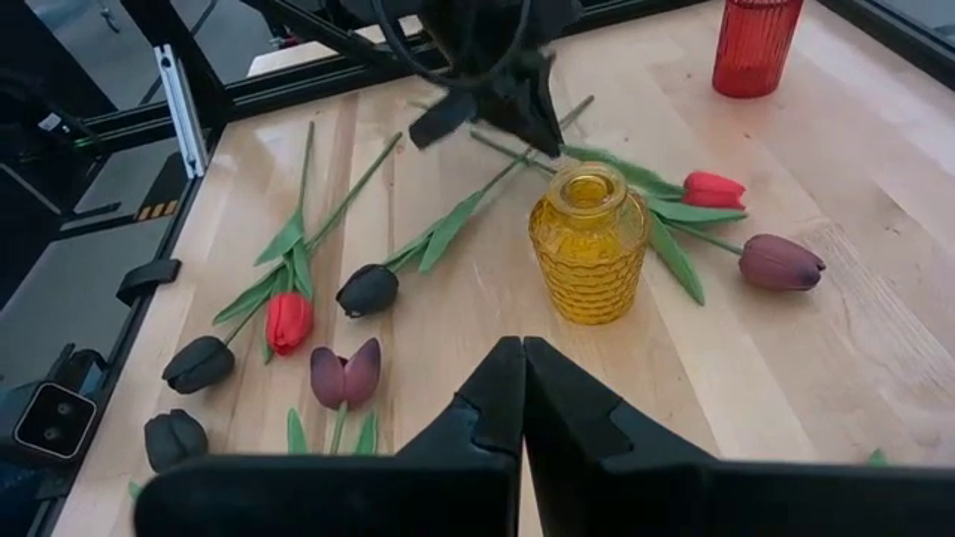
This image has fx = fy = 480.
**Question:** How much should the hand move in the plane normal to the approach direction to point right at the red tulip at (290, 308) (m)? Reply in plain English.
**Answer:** To line the gripper up with the red tulip at (290, 308) in its own frame, it should move 0.151 m to the left and 0.095 m down.

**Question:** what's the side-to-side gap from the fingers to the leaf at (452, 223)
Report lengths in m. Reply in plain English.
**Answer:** Best guess: 0.034 m to the left.

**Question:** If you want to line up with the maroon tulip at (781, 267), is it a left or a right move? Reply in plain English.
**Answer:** Right, judging by the image.

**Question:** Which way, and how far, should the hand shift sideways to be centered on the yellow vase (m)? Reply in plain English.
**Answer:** Best guess: 0.048 m to the right.

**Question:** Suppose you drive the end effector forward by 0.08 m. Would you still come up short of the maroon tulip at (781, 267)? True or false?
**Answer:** true

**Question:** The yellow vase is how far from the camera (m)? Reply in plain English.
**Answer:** The yellow vase sits about 0.262 m away.

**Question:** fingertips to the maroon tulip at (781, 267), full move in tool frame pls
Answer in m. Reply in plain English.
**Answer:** Go 0.178 m to the right, 0.049 m down and 0.187 m forward.

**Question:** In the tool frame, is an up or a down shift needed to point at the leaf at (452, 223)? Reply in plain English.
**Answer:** In the gripper frame, pointing straight at the leaf at (452, 223) requires the gripper to move down.

